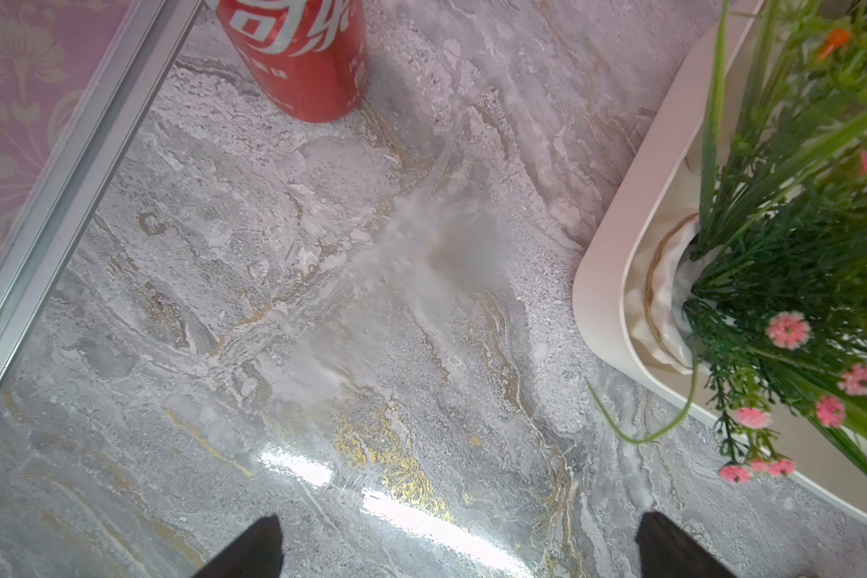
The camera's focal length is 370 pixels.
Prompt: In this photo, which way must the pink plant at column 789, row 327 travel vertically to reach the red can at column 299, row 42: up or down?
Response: up

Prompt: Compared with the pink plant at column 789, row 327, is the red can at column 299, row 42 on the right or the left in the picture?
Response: left

